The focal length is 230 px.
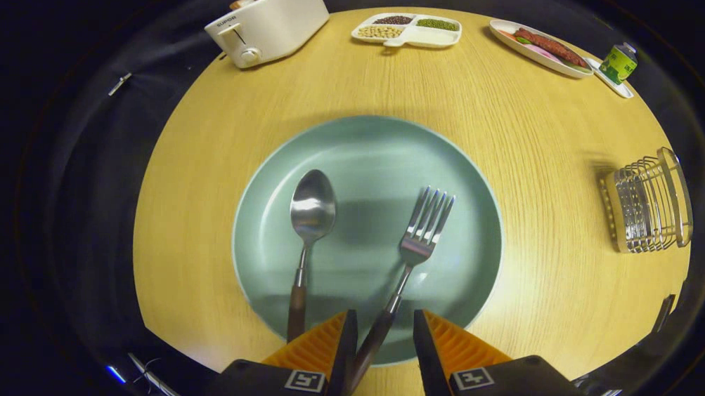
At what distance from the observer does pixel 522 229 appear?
154mm

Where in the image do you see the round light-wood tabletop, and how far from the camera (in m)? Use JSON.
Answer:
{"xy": [549, 174], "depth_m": 0.160}

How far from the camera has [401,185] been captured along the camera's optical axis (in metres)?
0.188

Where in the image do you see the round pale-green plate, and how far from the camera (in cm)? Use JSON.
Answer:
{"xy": [366, 153], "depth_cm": 20.2}

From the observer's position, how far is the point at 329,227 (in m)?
0.187

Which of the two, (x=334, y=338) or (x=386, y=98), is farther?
(x=386, y=98)

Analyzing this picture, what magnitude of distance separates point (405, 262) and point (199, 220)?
253 mm

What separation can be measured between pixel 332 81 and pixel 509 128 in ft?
0.710

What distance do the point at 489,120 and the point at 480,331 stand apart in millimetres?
231

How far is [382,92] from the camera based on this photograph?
0.235 meters

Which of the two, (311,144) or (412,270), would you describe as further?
(311,144)

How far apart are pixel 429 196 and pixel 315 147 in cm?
11.2

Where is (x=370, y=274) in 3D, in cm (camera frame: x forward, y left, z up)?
(17.2, -1.3, -6.9)

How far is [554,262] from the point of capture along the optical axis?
133 millimetres

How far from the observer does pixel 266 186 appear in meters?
0.199

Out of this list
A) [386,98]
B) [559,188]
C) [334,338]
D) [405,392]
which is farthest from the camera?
[386,98]

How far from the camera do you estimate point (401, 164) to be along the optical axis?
193 mm

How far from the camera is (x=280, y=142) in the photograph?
0.245 m

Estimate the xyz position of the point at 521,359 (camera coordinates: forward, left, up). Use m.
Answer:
(0.048, -0.063, -0.071)
